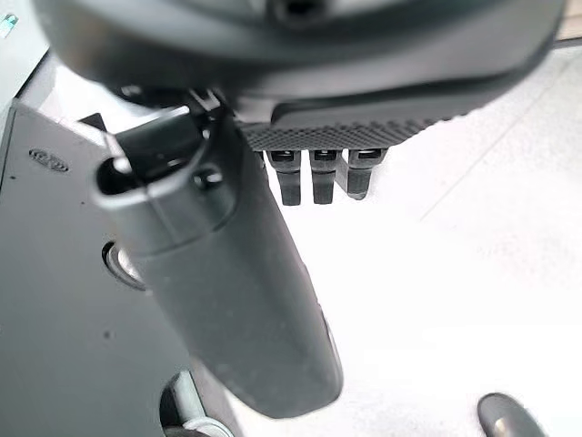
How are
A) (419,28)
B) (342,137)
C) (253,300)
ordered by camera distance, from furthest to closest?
1. (342,137)
2. (253,300)
3. (419,28)

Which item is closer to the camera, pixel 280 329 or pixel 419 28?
pixel 419 28

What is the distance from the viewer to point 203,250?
5.4 cm

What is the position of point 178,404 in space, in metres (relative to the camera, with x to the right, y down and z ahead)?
(-0.199, 0.326, 0.498)

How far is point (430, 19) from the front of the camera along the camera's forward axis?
3.9 centimetres

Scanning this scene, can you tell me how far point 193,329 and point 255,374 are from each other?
21 millimetres

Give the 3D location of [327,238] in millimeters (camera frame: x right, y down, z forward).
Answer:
(80, 23, 544)

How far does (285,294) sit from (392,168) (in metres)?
0.520

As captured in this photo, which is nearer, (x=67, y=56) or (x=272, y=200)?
(x=67, y=56)

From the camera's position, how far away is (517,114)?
45.4 centimetres

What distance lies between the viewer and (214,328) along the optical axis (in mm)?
61

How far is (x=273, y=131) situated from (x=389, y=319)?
44.6cm

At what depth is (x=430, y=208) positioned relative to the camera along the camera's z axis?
47.2 cm

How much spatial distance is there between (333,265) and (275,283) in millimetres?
472

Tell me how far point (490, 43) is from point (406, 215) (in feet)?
1.577

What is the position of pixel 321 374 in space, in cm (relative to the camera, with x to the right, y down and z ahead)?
(0.9, 4.0, 7.4)

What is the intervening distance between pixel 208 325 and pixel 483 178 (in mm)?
528

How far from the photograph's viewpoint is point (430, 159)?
1.636 feet

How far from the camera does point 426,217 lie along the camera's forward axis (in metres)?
0.471

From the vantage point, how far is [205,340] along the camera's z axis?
6.2 cm

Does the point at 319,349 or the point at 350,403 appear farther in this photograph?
the point at 350,403

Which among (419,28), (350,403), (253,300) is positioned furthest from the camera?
(350,403)

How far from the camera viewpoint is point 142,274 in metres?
0.055
